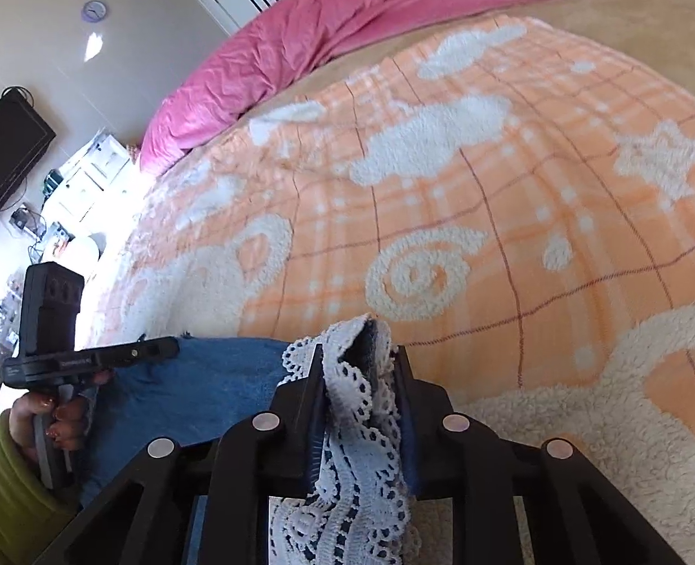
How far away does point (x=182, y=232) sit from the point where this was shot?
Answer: I'd estimate 18 inches.
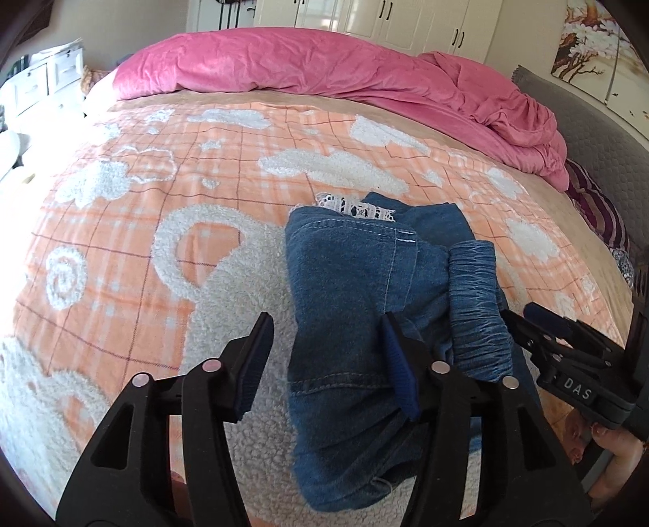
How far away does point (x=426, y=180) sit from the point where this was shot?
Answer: I'd estimate 12 inches.
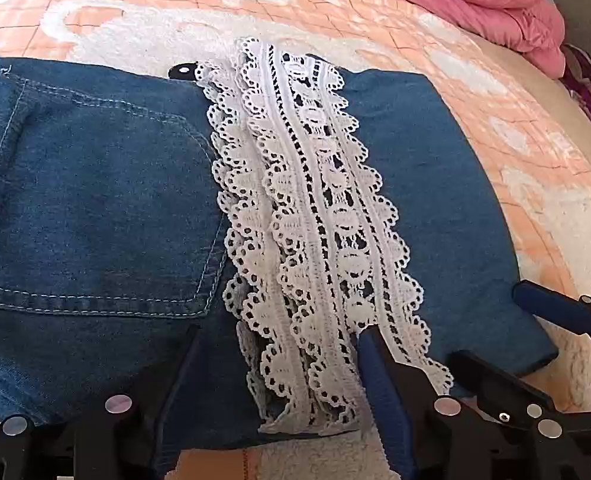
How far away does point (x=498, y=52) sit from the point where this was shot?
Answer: I'd estimate 27 inches.
